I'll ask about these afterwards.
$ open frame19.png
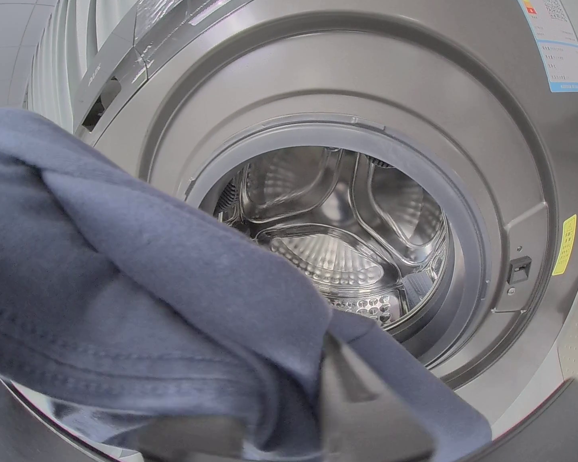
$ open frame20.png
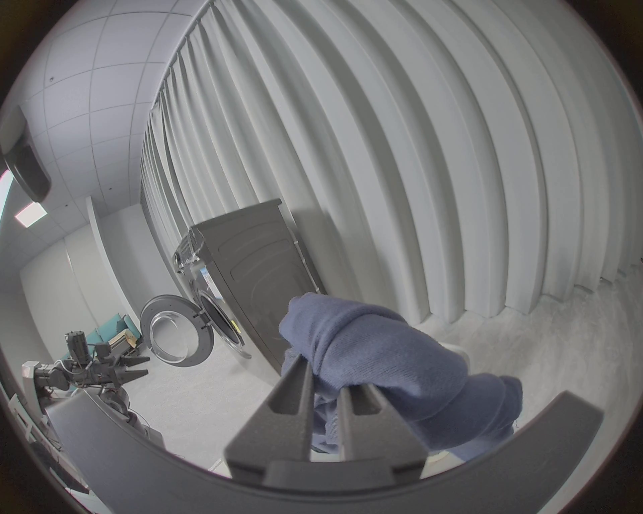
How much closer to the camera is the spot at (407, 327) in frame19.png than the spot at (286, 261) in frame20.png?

47.9 centimeters

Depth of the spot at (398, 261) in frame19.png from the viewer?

45.4 centimeters

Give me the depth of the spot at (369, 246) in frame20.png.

83.7 centimeters

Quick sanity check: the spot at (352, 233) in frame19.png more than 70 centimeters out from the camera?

no

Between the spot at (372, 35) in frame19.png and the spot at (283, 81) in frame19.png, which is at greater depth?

the spot at (283, 81) in frame19.png

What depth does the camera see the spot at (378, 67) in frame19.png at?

10.3 centimeters

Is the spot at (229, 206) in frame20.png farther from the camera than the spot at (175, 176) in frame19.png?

yes

